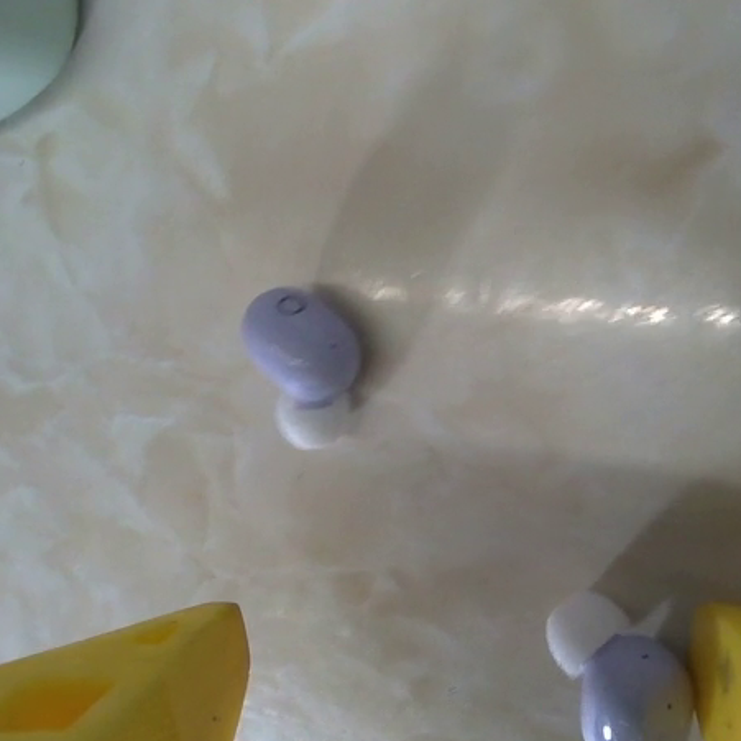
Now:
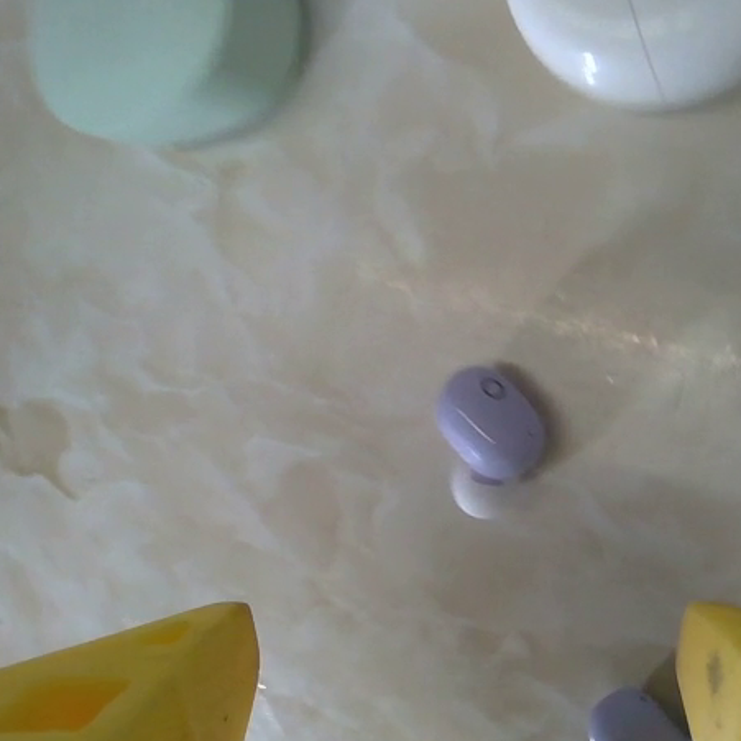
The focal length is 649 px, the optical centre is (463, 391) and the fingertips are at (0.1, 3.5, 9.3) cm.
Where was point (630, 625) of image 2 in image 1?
[487, 541]
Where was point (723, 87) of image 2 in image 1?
out of view
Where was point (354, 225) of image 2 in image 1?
[160, 174]
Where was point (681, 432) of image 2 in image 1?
[492, 320]
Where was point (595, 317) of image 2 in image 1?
[390, 214]
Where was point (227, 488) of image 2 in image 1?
[103, 476]
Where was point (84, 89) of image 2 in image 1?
out of view
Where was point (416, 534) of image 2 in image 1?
[273, 485]
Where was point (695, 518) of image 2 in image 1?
[524, 411]
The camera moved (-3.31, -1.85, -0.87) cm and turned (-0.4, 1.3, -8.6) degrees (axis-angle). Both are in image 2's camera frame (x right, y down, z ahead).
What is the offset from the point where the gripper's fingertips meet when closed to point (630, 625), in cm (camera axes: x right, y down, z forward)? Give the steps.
Same point in image 1: (487, 541)
Lens distortion: small
Corrected for the turn = (487, 541) rotated by (0.4, -1.3, 8.6) degrees = (450, 537)
Parallax in x = 450 - 630 = -180 px
Pixels from centre = 450 - 463 = -13 px
Depth = (focal length · move right - pixels from centre · move ahead) / parallax = (649 · (-3.31) - (-13) · (-0.87)) / (-180) = (-2148.19 - 11.31) / (-180) = -2159.5 / (-180) = 12.0 cm
Right of the camera = (x - centre x) · depth / focal length = (630 - 463) · 12.0 / 649 = 3.1 cm
Down from the camera = (y - centre y) · depth / focal length = (625 - 391) · 12.0 / 649 = 4.3 cm
From the fingertips = (right, down, depth) - fingertips = (3.1, 4.3, 12.0) - (0.1, 3.5, 9.3) = (3.0, 0.8, 2.7) cm
Between the fingers? no
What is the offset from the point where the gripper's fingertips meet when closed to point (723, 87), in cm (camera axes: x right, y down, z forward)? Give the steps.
Same point in image 1: out of view, so can't triangulate
Estimated depth ≈ 9.3 cm
Right of the camera = (x - centre x) · depth / focal length = (723 - 463) · 9.3 / 649 = 3.7 cm
Down from the camera = (y - centre y) · depth / focal length = (87 - 391) · 9.3 / 649 = -4.4 cm
From the fingertips = (right, down, depth) - fingertips = (3.7, -4.4, 9.3) - (0.1, 3.5, 9.3) = (3.6, -7.9, 0.0) cm
Between the fingers? no
